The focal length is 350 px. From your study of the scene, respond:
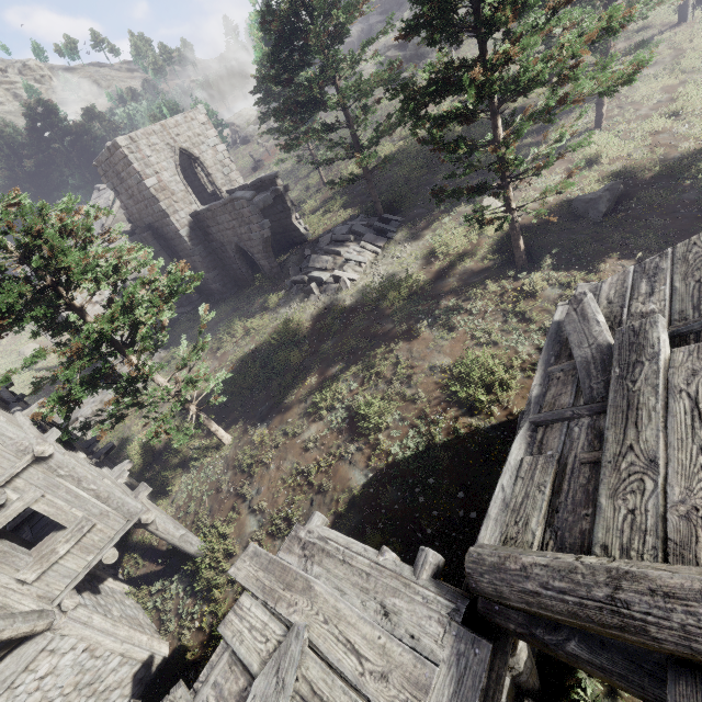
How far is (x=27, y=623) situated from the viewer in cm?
656

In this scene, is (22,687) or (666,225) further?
(666,225)

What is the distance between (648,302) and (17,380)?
118 feet

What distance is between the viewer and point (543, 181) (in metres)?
15.1

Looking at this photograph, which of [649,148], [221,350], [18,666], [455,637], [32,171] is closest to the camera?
[455,637]

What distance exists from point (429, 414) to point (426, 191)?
14.2m

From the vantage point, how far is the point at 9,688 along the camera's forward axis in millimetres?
6871

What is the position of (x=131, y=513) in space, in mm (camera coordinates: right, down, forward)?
(-5296, 3923, 8453)

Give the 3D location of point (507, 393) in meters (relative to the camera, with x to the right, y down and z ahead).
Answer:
(4.00, 1.08, 8.98)

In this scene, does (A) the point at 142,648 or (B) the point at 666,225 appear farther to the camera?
(B) the point at 666,225

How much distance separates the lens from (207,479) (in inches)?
496

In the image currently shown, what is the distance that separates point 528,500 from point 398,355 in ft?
26.3

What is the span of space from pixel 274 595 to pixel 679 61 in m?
27.8

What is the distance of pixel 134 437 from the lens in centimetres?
1720

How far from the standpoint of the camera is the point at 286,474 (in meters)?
10.6

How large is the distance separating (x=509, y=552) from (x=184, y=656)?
988 cm

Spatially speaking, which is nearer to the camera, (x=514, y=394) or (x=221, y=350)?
(x=514, y=394)

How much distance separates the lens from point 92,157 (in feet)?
147

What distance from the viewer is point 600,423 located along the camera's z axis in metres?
3.55

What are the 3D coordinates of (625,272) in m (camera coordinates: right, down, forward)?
(4.01, -1.14, 5.12)

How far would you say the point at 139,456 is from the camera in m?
14.9

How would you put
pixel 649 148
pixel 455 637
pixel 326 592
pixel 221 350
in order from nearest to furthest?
pixel 455 637, pixel 326 592, pixel 649 148, pixel 221 350

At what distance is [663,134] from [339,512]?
18.9m
